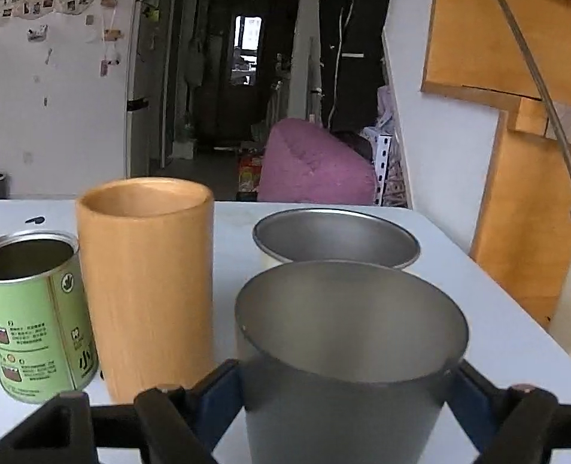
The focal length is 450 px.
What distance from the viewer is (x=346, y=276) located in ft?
0.471

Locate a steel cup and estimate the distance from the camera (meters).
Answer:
(336, 239), 0.244 meters

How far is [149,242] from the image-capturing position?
0.186 meters

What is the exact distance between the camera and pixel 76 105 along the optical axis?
8.327ft

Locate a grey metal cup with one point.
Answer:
[345, 369]

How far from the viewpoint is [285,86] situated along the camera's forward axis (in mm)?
3558

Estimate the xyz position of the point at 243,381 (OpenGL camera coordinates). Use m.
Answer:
(-0.012, -0.041, -0.118)

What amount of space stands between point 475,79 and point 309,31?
206.8cm

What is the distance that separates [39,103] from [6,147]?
393mm

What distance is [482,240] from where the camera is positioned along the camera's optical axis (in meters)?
0.455

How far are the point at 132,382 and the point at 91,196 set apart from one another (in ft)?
0.314

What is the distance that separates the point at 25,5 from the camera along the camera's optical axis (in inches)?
88.73

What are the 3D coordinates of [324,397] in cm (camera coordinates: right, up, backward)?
(0.8, -3.8, -9.8)

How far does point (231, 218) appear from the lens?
54.2 cm

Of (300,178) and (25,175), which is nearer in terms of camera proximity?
(300,178)

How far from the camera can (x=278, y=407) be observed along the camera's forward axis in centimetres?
10.6

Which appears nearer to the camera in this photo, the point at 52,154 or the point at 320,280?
the point at 320,280

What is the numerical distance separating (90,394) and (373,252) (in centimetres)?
18.7

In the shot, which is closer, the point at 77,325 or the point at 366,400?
the point at 366,400
